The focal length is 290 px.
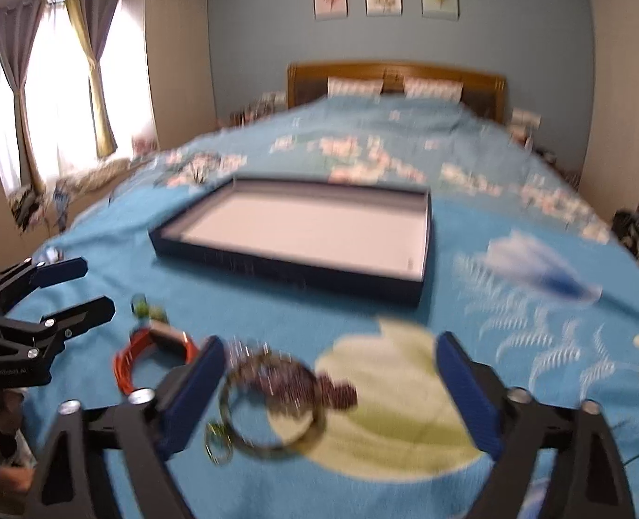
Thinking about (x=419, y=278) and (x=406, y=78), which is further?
(x=406, y=78)

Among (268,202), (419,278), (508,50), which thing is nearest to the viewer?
(419,278)

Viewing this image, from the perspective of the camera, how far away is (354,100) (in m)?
1.807

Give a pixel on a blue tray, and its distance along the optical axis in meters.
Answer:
[281,268], 0.243 meters

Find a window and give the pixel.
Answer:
[57, 93]

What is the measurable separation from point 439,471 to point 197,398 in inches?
5.07

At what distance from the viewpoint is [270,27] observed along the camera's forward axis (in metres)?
1.970

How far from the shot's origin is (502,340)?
18.1 centimetres

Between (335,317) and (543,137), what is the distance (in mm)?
2547

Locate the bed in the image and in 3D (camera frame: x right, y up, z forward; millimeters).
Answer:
(491, 228), at (214, 39, 311)

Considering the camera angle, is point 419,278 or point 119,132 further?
point 119,132

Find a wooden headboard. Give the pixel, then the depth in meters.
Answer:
(397, 72), 1.815 meters

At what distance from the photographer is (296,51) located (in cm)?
205.9

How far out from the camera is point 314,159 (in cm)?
69.1

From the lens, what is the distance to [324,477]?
0.119 m

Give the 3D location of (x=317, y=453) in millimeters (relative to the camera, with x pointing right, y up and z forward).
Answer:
(-2, -107, 132)

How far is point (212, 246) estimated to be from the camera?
0.260 metres

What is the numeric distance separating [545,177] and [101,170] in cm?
272.2

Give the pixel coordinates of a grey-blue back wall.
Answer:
(257, 33)

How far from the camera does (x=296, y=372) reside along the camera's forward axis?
0.540 ft

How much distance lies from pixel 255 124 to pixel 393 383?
1.657m

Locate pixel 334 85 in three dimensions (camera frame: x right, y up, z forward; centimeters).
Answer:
(10.8, 137.2, 196.4)
